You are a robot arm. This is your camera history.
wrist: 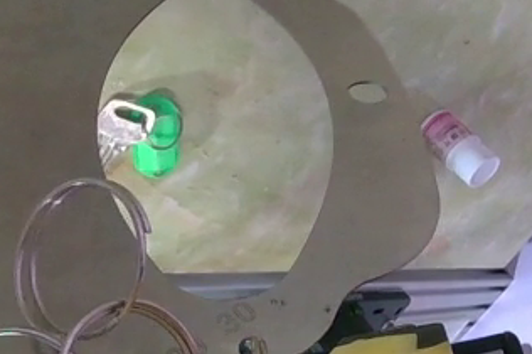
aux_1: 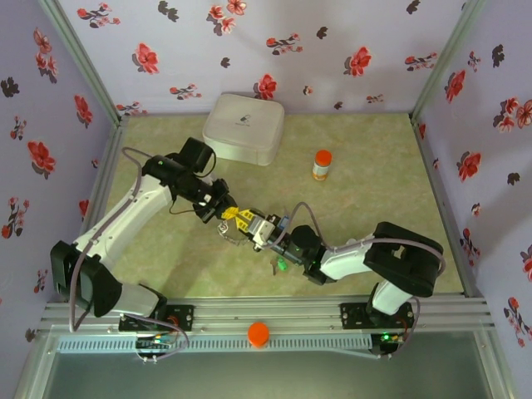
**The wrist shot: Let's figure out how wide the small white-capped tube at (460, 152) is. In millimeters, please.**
26 mm

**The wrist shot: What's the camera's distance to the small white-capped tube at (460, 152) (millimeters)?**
420 mm

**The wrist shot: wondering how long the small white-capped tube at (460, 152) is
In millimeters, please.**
55 mm

